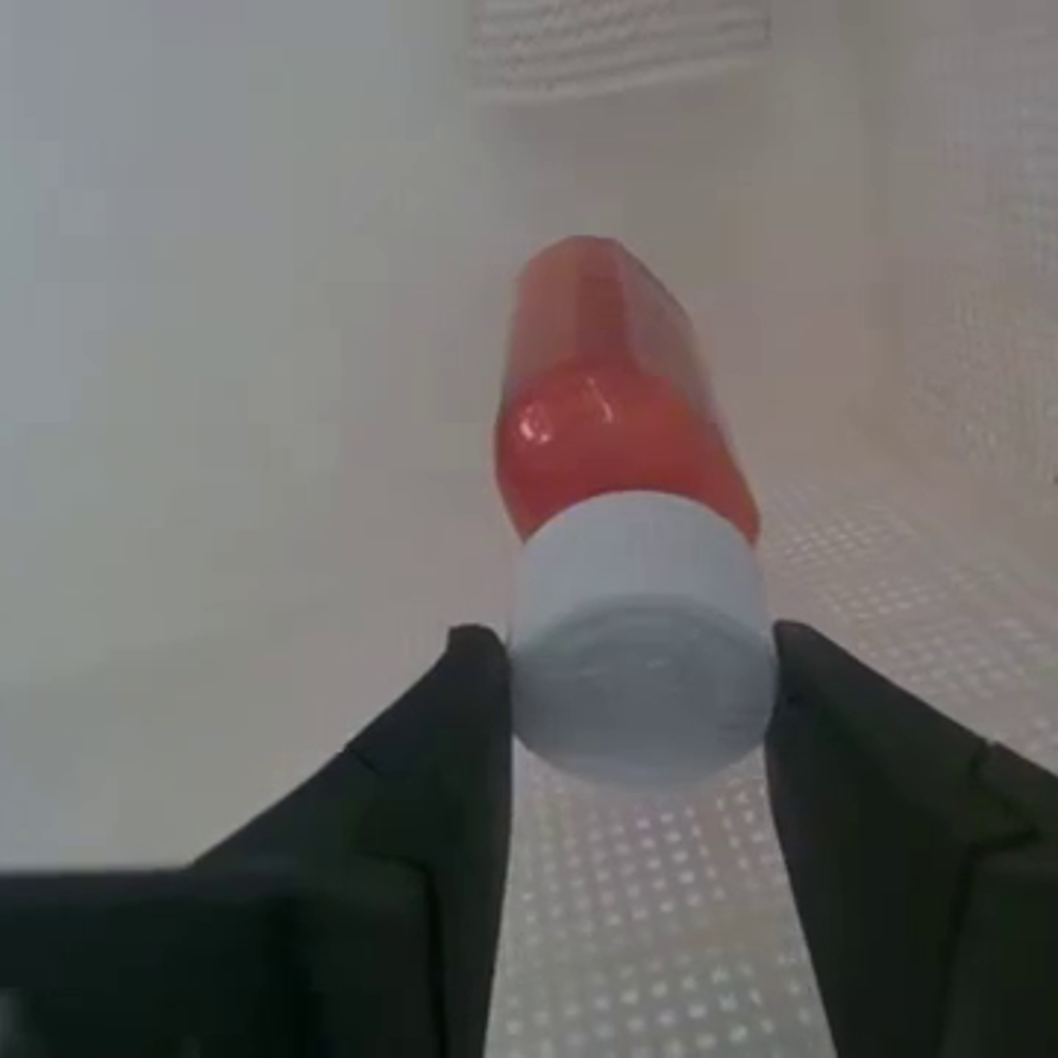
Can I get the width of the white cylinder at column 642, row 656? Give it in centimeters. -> 2.5 centimeters
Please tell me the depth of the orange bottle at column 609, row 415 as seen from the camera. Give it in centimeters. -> 10.5 centimeters
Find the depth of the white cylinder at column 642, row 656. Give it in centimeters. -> 9.1 centimeters
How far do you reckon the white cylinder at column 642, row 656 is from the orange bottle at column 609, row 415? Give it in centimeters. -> 2.8 centimeters
